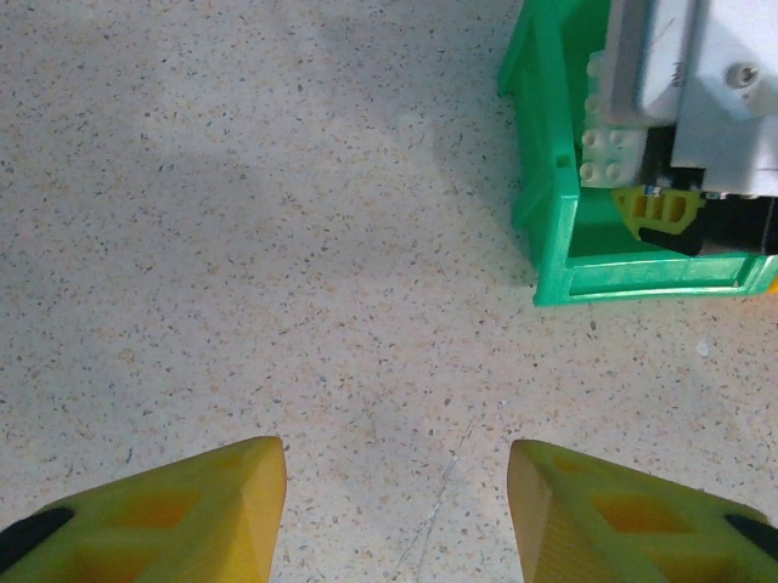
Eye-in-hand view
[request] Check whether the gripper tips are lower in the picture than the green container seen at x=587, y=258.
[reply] yes
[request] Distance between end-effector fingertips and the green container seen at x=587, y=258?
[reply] 178 mm
